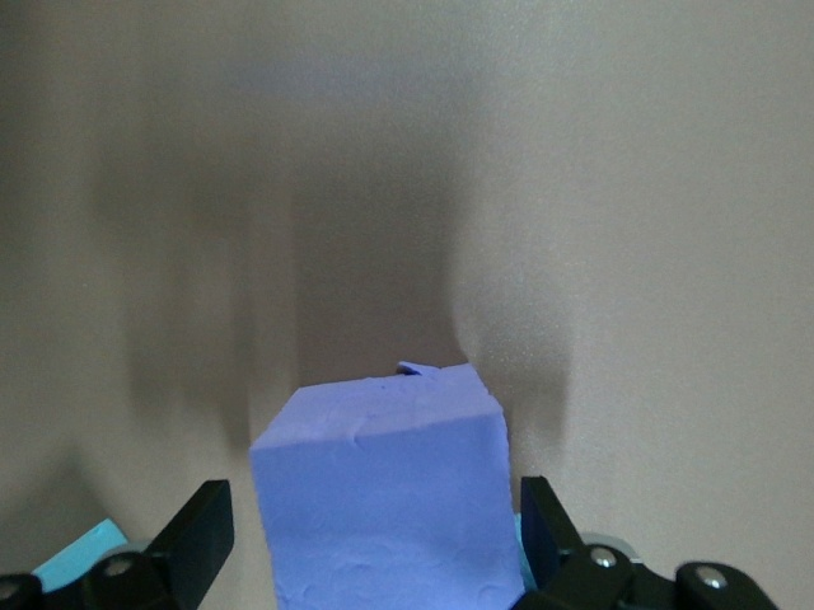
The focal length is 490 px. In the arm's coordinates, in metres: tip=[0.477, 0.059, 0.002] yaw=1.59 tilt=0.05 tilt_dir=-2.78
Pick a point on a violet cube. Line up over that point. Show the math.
Violet cube: pixel (388, 488)
Spot straight below the gripper: (377, 486)
Gap right in the image ≈ 0.006 m
Gap up in the image ≈ 0.020 m
Image right, in the arm's axes = (cos(yaw), sin(yaw)) = (cos(1.59), sin(1.59)) = (-0.019, 1.000)
Image up, in the arm's axes = (-sin(yaw), cos(yaw)) = (-1.000, -0.019)
Move = gap right · image right + gap up · image up = 0.006 · (-0.019, 1.000) + 0.020 · (-1.000, -0.019) = (-0.020, 0.006) m
New position = tip + move = (0.477, 0.059) + (-0.020, 0.006) = (0.457, 0.065) m
Length of the move = √((-0.020)² + 0.006²) = 0.021 m
Lined up before moving (within 0.02 m)? 0.021 ≥ 0.02, so no
